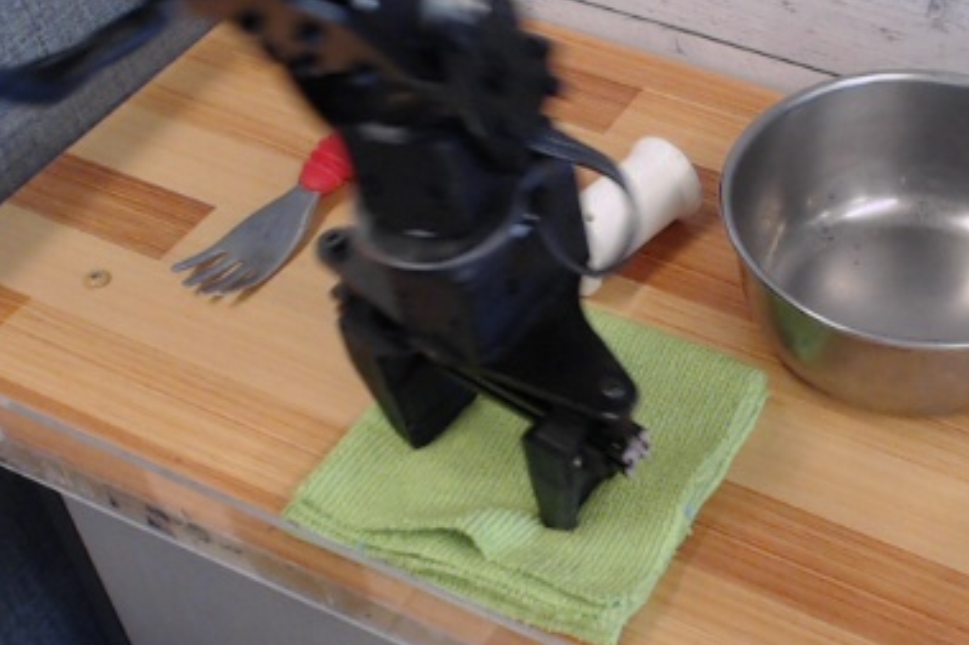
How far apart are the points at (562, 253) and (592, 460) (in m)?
0.05
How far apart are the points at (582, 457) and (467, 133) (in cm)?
10.3
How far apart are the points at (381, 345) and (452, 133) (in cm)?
10.1
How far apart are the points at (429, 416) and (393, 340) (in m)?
0.04
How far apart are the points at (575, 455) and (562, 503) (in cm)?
2.3
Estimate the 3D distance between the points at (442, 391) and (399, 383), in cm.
2.3
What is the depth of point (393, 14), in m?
0.28
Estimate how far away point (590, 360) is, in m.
0.39
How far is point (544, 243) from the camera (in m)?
0.39
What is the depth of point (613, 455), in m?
0.39
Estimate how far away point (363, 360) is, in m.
0.42
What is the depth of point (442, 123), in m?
0.33
